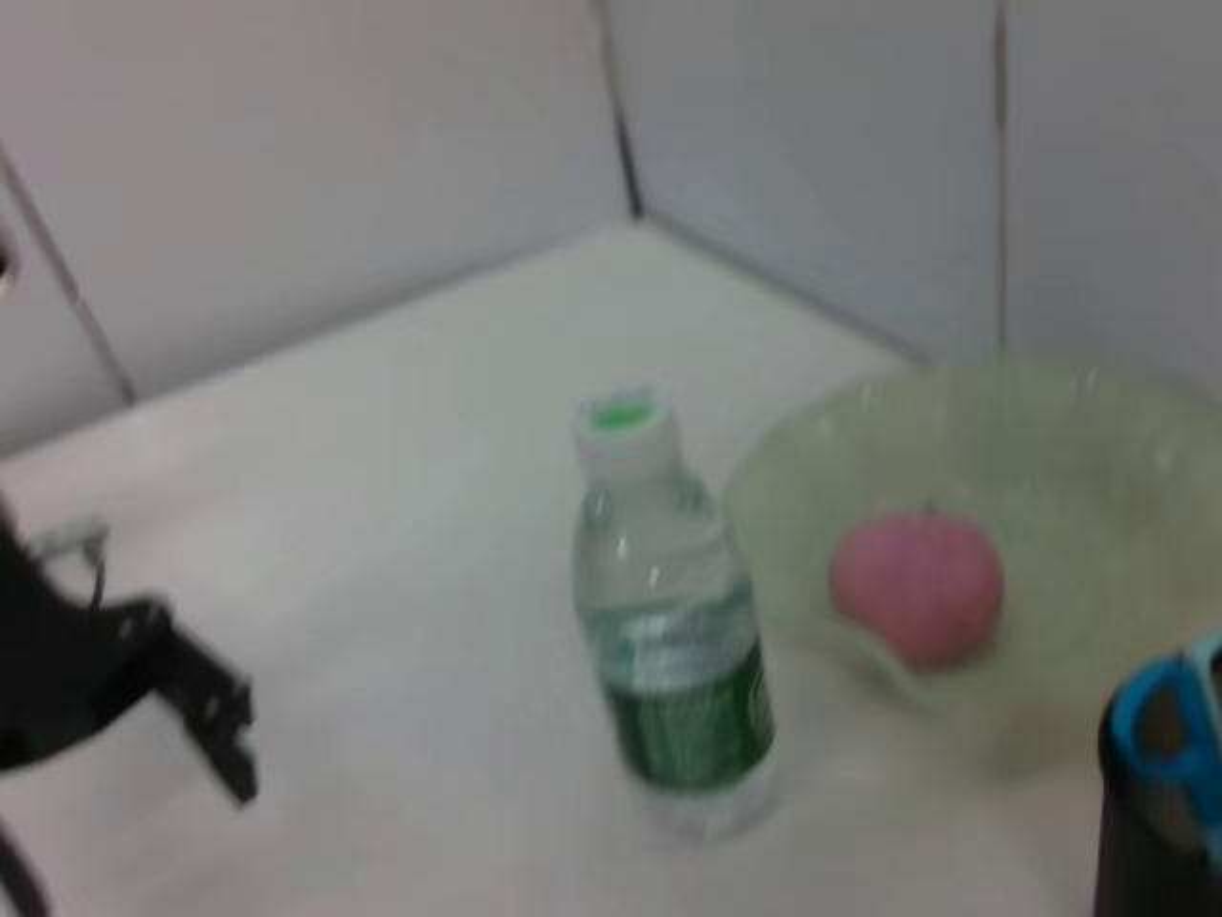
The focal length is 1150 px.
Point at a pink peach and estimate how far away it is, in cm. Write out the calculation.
Pixel: (917, 583)
Endpoints: (856, 528), (994, 633)
Apparent size = √((994 - 856)² + (633 - 528)²) = 173 px
True size ≈ 6.6 cm
Depth = focal length × true size / apparent size = 1150 × 6.6 / 173 = 43.9 cm
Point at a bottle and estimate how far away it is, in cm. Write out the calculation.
Pixel: (673, 652)
Endpoints: (587, 639), (750, 590)
Apparent size = √((750 - 587)² + (639 - 590)²) = 170 px
True size ≈ 5.6 cm
Depth = focal length × true size / apparent size = 1150 × 5.6 / 170 = 37.9 cm
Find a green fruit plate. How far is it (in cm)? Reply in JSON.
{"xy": [1108, 461], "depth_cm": 51.5}
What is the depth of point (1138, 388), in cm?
50.7
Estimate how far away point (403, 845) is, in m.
0.45
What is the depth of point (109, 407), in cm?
83.1
